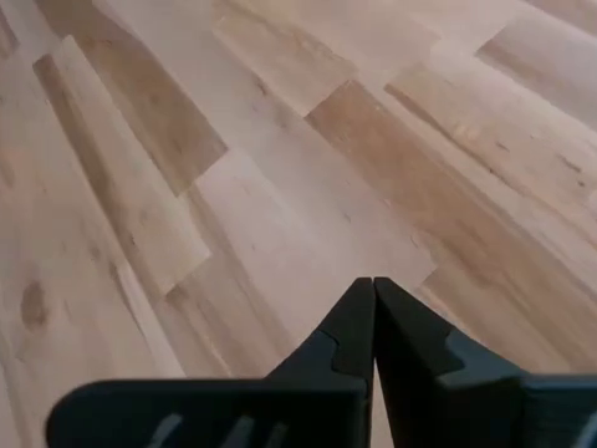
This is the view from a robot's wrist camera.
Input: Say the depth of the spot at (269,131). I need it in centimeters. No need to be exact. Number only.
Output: 25
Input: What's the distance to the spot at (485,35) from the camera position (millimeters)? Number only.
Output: 215
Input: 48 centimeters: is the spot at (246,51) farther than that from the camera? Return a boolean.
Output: False
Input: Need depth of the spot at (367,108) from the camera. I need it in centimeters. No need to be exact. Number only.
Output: 23
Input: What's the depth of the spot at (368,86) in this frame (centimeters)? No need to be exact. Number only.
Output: 23
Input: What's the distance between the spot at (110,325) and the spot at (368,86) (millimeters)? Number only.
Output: 198
